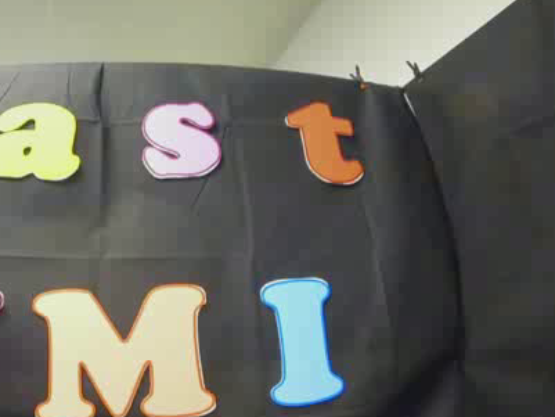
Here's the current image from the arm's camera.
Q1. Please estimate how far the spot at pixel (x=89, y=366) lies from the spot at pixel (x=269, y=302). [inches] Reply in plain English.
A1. A straight line from the spot at pixel (x=89, y=366) to the spot at pixel (x=269, y=302) would be 15.5 inches long.

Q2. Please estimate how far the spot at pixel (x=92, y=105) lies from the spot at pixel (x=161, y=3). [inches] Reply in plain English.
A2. A straight line from the spot at pixel (x=92, y=105) to the spot at pixel (x=161, y=3) would be 64.5 inches long.

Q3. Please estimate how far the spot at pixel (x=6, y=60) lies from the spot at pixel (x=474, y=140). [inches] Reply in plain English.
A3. A straight line from the spot at pixel (x=6, y=60) to the spot at pixel (x=474, y=140) would be 98.6 inches long.

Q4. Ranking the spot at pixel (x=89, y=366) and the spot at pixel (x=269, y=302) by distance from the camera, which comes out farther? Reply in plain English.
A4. Of the spot at pixel (x=89, y=366) and the spot at pixel (x=269, y=302), the one farther from the camera is the spot at pixel (x=269, y=302).

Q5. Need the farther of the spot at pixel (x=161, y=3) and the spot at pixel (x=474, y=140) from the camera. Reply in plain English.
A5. Seen from the camera, of the spot at pixel (x=161, y=3) and the spot at pixel (x=474, y=140) the further one is the spot at pixel (x=161, y=3).

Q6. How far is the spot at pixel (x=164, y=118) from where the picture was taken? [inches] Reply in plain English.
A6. The distance from the camera to the spot at pixel (x=164, y=118) is 43.7 inches.

